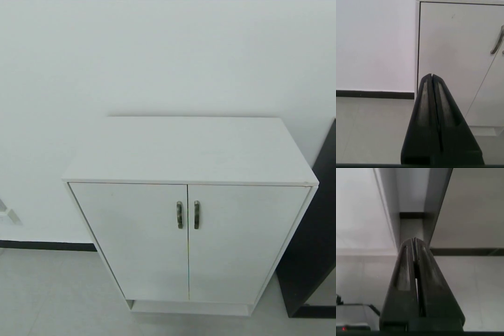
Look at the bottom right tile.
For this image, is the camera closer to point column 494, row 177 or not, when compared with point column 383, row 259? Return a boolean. True
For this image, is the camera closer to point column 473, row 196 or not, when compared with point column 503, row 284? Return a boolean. True
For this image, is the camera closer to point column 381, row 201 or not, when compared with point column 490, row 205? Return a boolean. True
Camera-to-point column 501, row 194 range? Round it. 61 cm.
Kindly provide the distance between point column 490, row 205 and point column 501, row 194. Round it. 7 cm.
